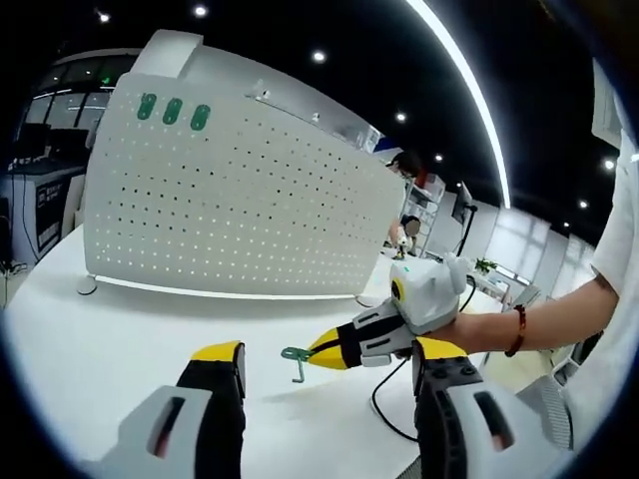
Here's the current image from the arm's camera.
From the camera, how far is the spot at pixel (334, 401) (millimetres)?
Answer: 233 mm
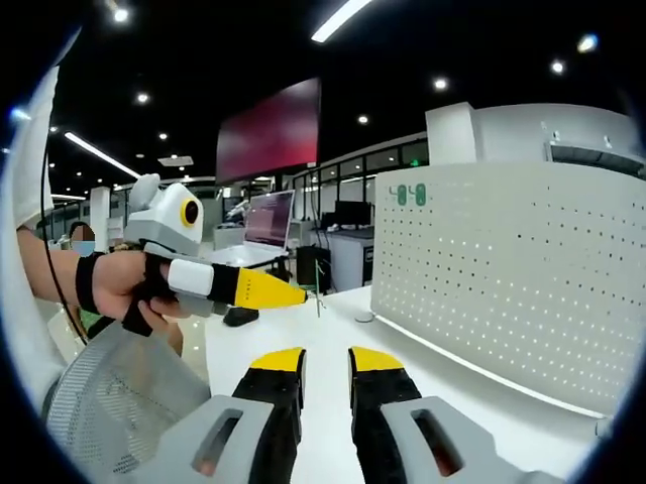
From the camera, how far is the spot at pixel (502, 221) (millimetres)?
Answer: 248 mm
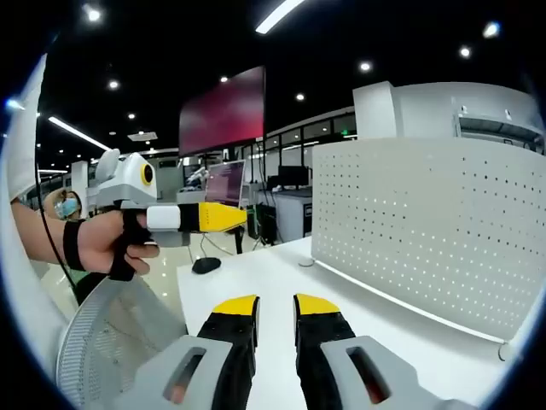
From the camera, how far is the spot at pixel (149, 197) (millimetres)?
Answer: 182 mm
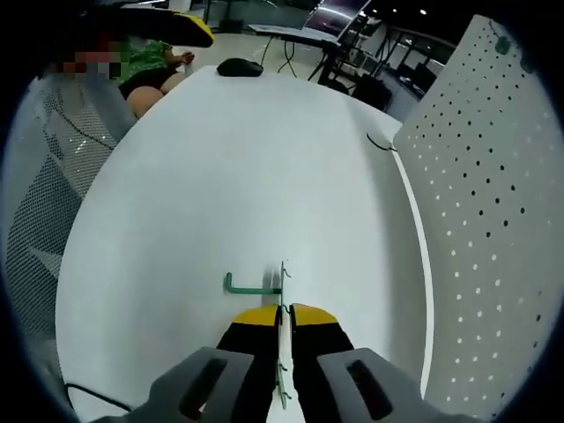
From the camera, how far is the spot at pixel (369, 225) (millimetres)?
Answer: 191 mm
